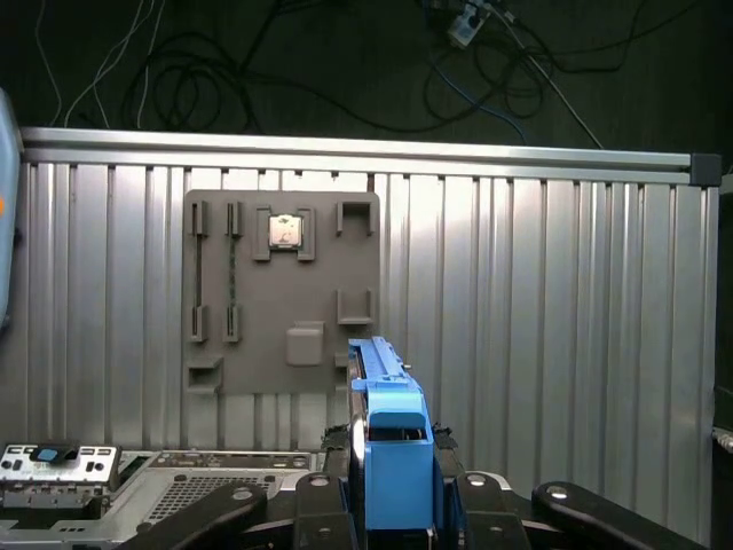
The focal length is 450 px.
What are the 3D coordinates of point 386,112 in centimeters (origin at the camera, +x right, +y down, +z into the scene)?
(5.8, -49.0, 132.1)

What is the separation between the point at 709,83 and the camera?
4.564 feet

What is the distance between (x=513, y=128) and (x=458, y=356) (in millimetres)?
1054

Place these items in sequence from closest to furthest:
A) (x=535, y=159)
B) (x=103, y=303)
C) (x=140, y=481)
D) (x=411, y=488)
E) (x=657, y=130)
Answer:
(x=411, y=488)
(x=140, y=481)
(x=103, y=303)
(x=535, y=159)
(x=657, y=130)

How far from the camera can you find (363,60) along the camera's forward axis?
1310mm

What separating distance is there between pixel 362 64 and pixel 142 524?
127.6cm

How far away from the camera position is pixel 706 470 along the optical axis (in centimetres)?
53.1

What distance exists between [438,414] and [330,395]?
122mm

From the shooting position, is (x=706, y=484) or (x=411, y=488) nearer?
(x=411, y=488)

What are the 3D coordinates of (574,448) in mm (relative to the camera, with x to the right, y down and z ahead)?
(240, 194, 519)

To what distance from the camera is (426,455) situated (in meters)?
0.134

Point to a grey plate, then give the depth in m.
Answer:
[281,293], 0.485 m

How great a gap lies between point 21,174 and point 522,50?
133.3 cm

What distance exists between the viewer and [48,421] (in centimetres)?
47.7

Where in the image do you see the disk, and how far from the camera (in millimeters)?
(388,384), 155 millimeters

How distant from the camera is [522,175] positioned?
0.512 m

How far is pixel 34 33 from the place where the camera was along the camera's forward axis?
1268 mm

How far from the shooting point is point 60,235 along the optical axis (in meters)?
0.475

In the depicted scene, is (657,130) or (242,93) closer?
(242,93)

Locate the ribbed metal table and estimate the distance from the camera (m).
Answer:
(550, 320), 0.517 m
